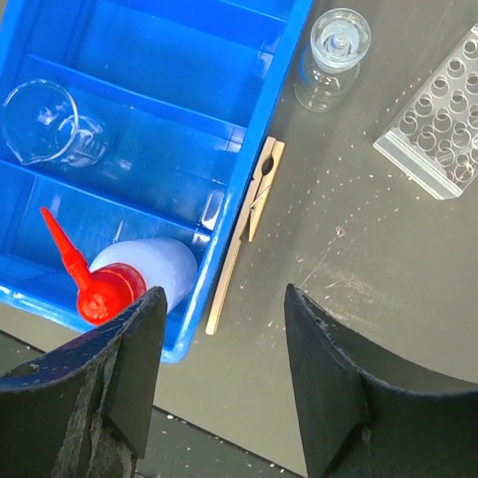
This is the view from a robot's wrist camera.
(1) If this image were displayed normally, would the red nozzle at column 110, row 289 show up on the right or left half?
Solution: Left
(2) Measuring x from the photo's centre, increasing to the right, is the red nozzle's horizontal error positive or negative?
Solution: Negative
